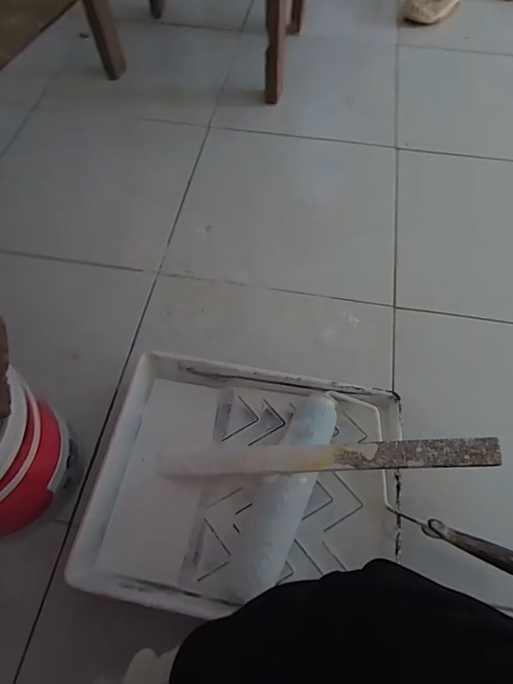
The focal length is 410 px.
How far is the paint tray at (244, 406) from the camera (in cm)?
51.3
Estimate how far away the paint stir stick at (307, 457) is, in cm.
46.8
